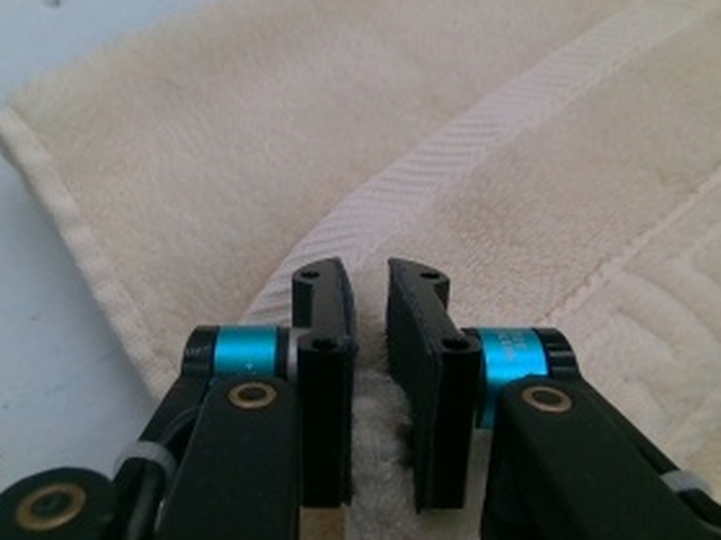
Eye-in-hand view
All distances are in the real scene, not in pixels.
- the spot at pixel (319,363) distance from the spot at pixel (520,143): 11.9 centimeters
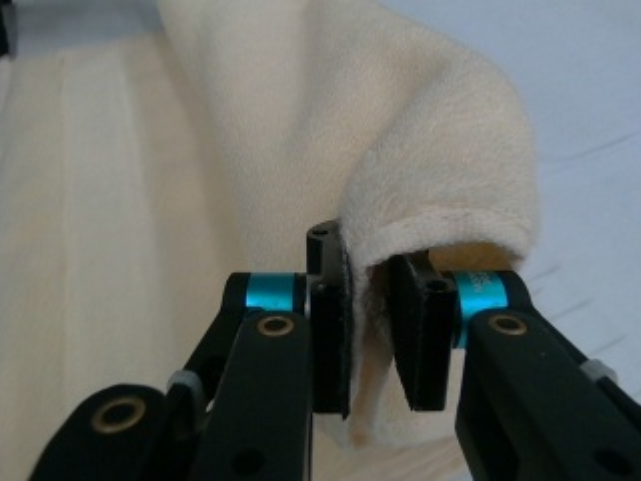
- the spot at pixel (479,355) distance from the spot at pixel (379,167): 6.2 centimeters
